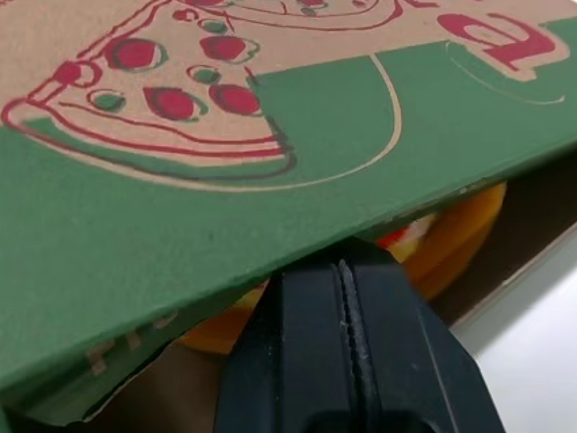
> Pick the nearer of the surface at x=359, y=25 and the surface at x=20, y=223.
The surface at x=20, y=223.
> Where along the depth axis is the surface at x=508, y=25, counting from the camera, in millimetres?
Around 156 mm.
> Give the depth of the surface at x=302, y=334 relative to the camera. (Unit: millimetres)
Around 66 mm.
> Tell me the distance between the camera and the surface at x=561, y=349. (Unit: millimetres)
Around 154 mm.
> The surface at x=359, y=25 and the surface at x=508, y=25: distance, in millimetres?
Around 53 mm.
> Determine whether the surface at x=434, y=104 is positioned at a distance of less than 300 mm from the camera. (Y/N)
Y.
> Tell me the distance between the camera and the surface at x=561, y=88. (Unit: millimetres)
Around 133 mm.
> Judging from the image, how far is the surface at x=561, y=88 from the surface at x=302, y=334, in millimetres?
Around 106 mm.
